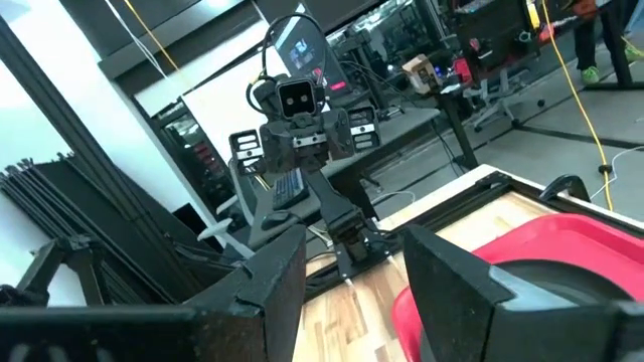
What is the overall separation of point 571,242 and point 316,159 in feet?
1.407

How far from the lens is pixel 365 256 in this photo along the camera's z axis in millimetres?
741

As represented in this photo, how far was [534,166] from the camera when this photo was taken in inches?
91.75

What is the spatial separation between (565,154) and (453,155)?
3.244ft

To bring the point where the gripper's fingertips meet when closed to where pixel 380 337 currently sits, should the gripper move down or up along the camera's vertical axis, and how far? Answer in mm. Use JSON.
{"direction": "down", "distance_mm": 248}

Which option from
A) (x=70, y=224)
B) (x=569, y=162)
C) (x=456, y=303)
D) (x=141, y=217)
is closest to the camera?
(x=456, y=303)

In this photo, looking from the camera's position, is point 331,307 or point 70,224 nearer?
point 331,307

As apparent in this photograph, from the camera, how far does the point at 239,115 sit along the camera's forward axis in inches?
124.66

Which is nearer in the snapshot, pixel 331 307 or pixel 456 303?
pixel 456 303

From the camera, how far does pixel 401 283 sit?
0.635 metres

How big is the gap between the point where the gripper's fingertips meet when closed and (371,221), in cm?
74.8

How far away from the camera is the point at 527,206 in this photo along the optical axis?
64.1cm

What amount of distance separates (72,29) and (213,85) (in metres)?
1.433

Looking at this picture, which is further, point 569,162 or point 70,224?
point 70,224

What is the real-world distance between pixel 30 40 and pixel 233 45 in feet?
5.880

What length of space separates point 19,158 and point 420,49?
3766 mm

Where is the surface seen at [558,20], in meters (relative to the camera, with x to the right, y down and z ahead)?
(1.601, -1.101, 2.213)

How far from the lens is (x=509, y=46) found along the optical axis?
6.836 feet

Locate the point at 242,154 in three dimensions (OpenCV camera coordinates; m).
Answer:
(-0.108, -0.032, 0.409)

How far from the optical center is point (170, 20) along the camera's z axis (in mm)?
3133

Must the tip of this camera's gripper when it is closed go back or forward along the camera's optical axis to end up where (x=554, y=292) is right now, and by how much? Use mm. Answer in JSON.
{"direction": "forward", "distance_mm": 328}

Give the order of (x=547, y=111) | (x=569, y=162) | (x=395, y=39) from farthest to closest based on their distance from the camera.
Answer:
(x=395, y=39), (x=547, y=111), (x=569, y=162)

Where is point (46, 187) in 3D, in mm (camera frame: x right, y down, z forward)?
(-2077, 59, 2363)

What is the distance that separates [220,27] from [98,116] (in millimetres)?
1493

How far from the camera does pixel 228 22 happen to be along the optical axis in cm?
321.4

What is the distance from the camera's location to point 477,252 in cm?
57.2

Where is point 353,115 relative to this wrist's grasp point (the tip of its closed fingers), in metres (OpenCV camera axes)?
(0.024, -0.103, 0.313)
